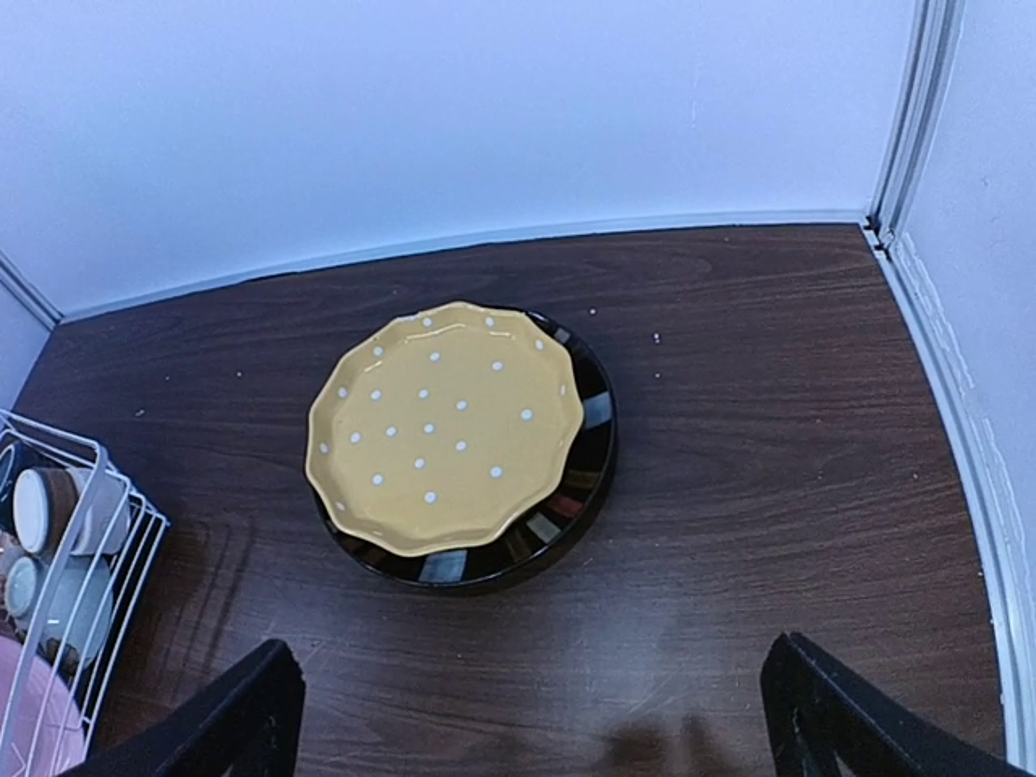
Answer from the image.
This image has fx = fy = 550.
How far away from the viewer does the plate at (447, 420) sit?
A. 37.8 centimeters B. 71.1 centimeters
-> A.
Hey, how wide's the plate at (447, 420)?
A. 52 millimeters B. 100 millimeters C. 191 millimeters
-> C.
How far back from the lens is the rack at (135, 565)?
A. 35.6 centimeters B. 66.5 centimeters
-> A.
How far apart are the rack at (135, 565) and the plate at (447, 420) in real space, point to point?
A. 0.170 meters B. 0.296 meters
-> B.
